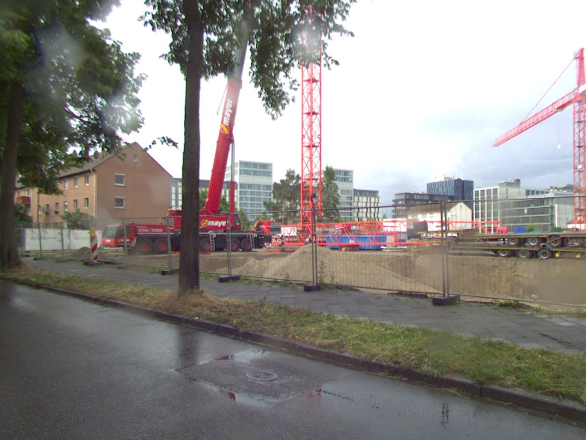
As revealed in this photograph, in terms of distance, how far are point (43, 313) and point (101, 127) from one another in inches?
516

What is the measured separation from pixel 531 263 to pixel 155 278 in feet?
82.4

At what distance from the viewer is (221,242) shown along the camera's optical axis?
13.8 metres

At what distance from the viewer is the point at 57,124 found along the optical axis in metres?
20.4

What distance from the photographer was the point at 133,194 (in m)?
56.9

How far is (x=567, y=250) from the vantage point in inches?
1148

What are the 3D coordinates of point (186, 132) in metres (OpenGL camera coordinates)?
(-2.09, 1.69, -8.99)

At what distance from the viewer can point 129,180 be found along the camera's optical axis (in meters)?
56.7

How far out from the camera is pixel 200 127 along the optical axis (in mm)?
9031

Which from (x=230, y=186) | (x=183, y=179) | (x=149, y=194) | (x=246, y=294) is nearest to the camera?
(x=183, y=179)

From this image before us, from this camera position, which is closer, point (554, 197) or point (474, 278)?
point (554, 197)

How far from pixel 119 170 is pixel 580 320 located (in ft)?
166

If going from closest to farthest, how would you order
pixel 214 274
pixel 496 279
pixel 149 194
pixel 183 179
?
pixel 183 179 → pixel 214 274 → pixel 496 279 → pixel 149 194

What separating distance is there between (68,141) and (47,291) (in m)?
9.01

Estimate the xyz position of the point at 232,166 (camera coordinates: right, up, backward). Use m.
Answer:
(-6.01, 5.16, -45.10)

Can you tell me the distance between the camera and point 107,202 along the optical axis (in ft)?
179

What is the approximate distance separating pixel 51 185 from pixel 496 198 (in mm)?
28563

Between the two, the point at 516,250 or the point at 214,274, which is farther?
the point at 516,250

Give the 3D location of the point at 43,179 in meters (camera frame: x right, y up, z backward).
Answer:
(-15.43, 2.45, -28.82)

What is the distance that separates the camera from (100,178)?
178 feet

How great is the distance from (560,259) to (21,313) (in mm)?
32367

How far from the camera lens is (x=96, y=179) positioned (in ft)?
177

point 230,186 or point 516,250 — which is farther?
point 230,186
